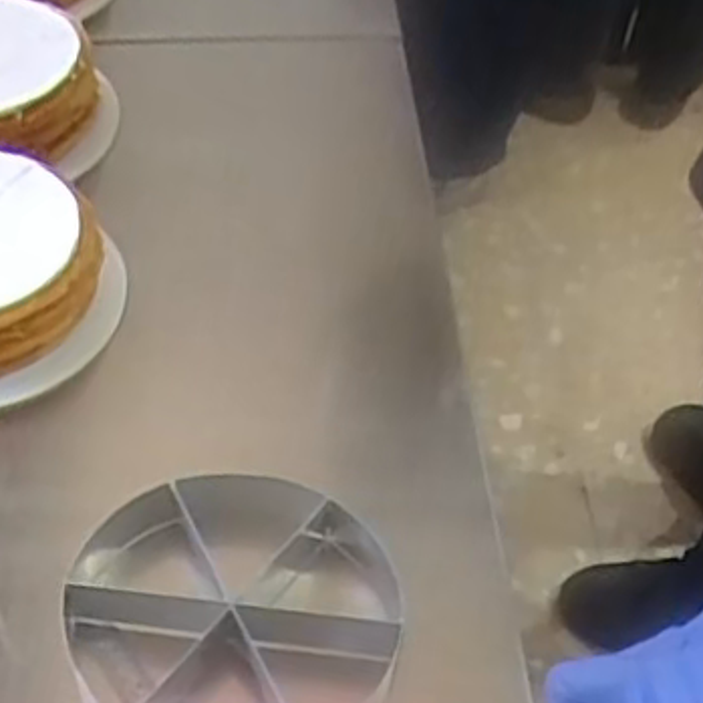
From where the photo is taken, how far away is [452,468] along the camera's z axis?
66.8cm

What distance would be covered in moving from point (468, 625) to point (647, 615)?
2.872 feet

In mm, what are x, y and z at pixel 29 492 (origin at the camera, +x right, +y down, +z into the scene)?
(-189, 82, 640)

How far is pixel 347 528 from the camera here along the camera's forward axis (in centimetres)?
62.1

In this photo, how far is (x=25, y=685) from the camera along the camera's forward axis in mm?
542

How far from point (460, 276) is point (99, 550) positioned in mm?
1243

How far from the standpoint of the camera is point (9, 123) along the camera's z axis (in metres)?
0.814

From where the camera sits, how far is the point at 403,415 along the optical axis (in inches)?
27.55

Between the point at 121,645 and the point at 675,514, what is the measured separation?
1.165 meters

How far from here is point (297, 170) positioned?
104.7 centimetres

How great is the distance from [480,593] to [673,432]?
1010 millimetres

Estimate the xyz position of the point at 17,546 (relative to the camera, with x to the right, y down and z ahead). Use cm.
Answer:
(-18.7, 10.8, 60.6)

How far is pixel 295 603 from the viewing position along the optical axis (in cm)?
59.5

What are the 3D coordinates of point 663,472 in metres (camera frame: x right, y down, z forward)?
(0.421, 0.170, 1.581)

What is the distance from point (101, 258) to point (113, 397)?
9.8cm

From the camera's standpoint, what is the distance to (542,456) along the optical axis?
1629 millimetres

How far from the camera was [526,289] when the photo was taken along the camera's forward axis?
70.94 inches
